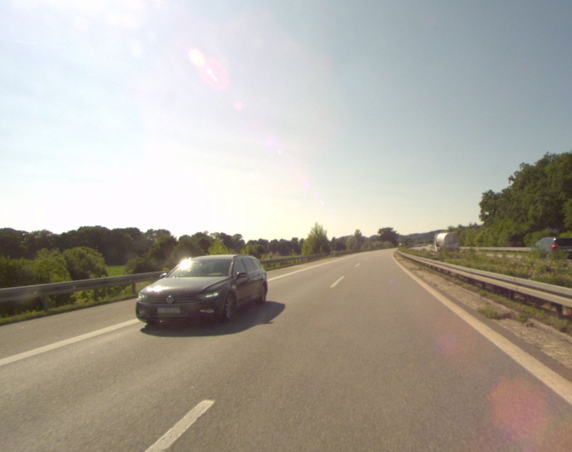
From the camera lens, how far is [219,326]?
8.89m

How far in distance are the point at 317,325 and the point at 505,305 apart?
190 inches

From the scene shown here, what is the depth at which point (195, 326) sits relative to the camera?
9.46m

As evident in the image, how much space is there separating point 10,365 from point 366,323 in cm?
604

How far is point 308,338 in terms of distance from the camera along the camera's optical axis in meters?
7.53

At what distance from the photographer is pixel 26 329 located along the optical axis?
1042 cm

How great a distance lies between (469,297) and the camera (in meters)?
12.1

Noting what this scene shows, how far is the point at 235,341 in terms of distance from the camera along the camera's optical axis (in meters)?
7.68

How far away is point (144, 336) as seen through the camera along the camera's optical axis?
8.53m

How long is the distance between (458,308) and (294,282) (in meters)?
10.6

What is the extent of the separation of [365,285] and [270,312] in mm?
7084

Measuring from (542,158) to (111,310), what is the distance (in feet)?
227

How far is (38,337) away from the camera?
932cm

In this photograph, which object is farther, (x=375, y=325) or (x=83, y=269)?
(x=83, y=269)

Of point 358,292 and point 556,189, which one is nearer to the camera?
point 358,292

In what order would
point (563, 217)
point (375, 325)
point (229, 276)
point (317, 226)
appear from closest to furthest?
point (375, 325), point (229, 276), point (563, 217), point (317, 226)

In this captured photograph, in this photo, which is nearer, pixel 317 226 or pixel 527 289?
pixel 527 289

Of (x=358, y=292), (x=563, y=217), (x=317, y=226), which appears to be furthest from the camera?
(x=317, y=226)

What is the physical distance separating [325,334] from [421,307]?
3.88 metres

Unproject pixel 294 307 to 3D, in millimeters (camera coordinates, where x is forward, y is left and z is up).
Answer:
(11522, -354, -2323)

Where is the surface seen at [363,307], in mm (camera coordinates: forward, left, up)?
(10787, -2191, -2236)

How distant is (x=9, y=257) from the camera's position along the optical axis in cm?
3745

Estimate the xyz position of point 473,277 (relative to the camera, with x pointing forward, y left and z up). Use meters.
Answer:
(11.75, -5.88, -1.61)
